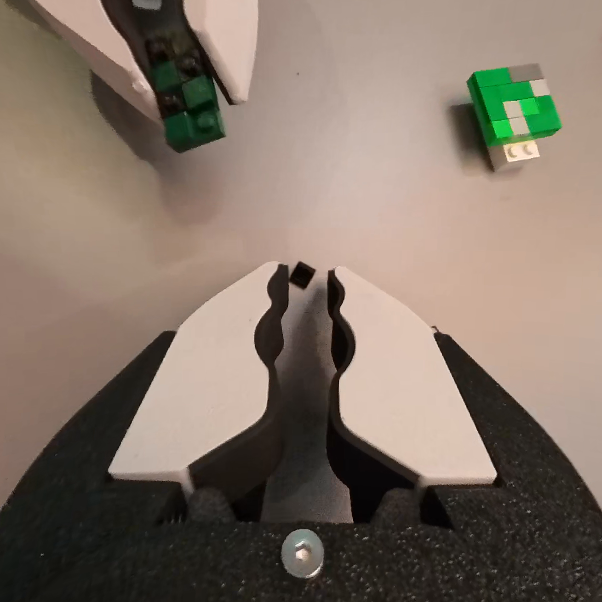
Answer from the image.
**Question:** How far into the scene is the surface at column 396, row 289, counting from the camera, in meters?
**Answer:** 0.156 meters

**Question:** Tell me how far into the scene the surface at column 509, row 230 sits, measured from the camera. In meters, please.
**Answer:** 0.166 meters

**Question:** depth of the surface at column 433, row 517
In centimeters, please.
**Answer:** 6.2 centimeters

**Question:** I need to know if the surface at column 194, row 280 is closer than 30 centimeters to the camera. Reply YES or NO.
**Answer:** YES

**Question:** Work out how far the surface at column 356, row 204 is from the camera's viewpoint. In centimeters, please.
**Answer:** 15.9 centimeters

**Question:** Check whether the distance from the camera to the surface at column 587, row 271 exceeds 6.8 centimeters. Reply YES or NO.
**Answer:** YES

